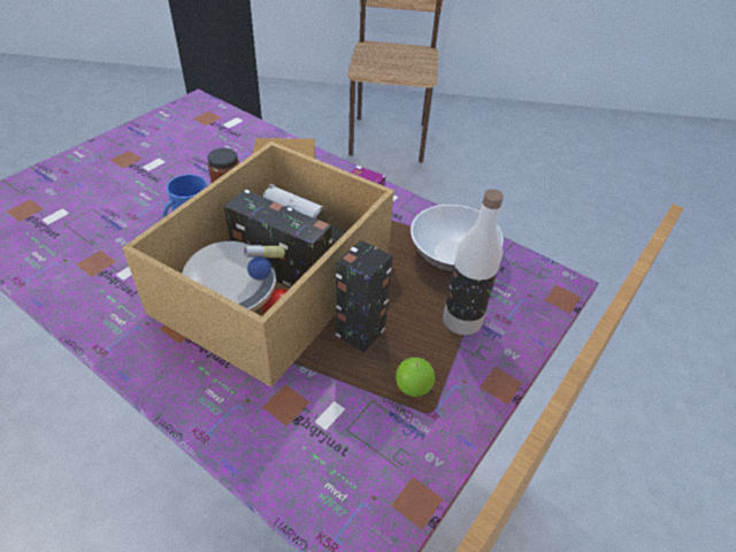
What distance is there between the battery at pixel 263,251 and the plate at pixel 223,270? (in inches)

4.2

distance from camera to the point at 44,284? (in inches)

43.9

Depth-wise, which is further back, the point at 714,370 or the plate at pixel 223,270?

point at 714,370

